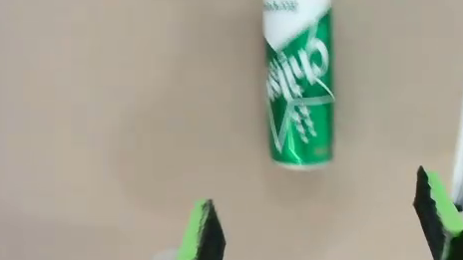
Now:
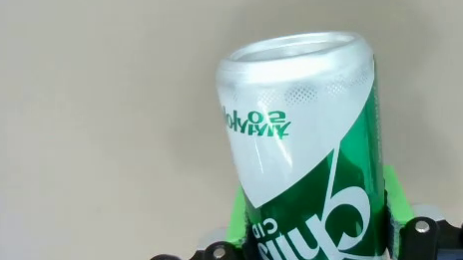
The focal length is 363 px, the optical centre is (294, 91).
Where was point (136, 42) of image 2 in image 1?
out of view
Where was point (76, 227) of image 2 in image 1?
[73, 141]
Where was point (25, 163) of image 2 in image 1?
[44, 78]
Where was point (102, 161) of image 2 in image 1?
[118, 79]
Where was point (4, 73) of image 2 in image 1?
[51, 0]
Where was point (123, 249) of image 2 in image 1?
[111, 163]
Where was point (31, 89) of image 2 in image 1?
[73, 15]
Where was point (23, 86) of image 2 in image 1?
[66, 12]
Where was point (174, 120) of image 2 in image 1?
[184, 51]
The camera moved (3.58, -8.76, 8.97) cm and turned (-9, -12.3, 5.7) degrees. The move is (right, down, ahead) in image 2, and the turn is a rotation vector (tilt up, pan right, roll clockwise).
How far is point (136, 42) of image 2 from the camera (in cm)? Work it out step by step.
In image 1: out of view, so can't triangulate
Estimated depth ≈ 18.3 cm
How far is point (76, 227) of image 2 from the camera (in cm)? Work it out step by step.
In image 1: (73, 141)
Lens distortion: too large to triangulate
Estimated depth ≈ 22.0 cm
